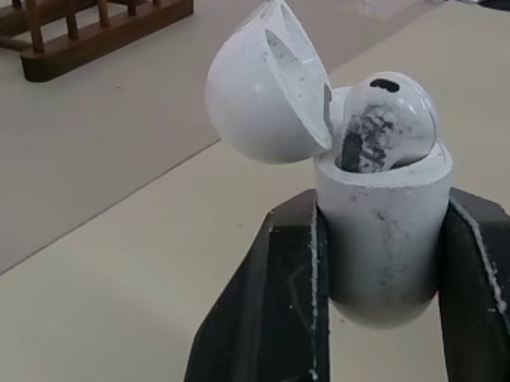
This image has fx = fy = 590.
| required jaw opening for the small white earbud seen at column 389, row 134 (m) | 0.013 |
